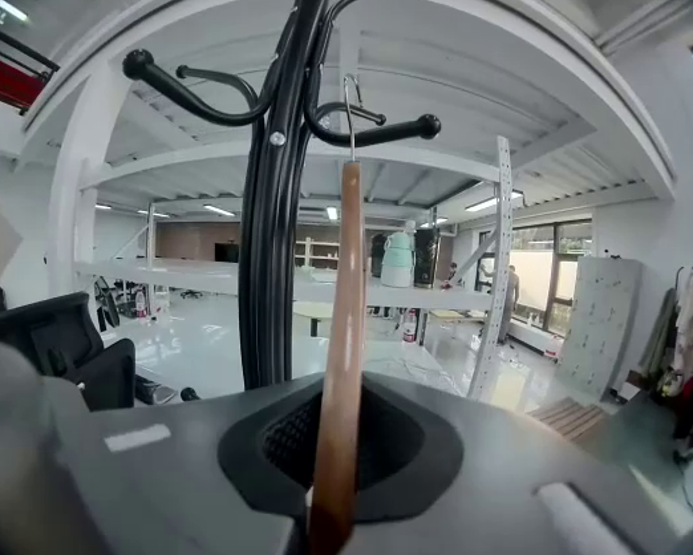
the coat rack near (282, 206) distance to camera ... 15.5 cm
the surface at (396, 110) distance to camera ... 138.5 cm
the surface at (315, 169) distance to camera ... 68.3 cm
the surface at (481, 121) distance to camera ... 126.8 cm
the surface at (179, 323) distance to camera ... 113.1 cm
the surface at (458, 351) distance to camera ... 295.7 cm
